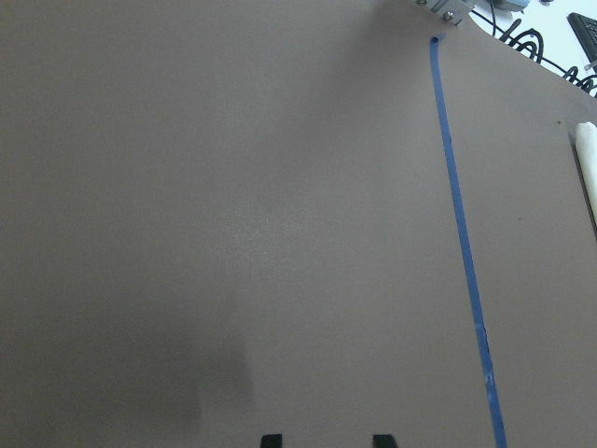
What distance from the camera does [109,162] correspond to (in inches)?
7.87

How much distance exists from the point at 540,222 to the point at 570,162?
0.12 meters

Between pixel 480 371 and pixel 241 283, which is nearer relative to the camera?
pixel 241 283

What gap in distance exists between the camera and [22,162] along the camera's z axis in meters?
0.18

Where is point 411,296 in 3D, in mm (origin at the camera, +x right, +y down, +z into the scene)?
(69, 43, 265)

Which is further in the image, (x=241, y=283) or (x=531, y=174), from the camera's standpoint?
(x=531, y=174)

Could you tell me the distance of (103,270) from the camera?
182 mm

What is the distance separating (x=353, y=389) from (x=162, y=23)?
0.734 ft

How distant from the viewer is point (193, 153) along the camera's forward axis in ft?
0.73

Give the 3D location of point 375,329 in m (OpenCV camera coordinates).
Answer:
(0.043, 0.058, 0.243)

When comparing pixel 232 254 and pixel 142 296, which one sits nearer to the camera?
pixel 142 296

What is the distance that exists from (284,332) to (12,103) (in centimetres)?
16.0

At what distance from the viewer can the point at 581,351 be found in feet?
1.10

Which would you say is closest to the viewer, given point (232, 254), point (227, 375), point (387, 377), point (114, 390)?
point (114, 390)

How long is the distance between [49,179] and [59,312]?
5.7cm

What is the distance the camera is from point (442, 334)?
0.878ft

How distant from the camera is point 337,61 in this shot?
30.8cm

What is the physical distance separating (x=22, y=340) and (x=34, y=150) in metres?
0.08

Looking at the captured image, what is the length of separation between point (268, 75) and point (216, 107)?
0.157 feet

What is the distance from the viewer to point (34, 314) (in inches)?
6.47

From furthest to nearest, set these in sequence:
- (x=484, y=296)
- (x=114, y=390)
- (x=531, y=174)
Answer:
1. (x=531, y=174)
2. (x=484, y=296)
3. (x=114, y=390)

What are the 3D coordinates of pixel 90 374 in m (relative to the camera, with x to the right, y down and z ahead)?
(-0.080, 0.057, 0.167)

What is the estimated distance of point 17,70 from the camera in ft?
0.63
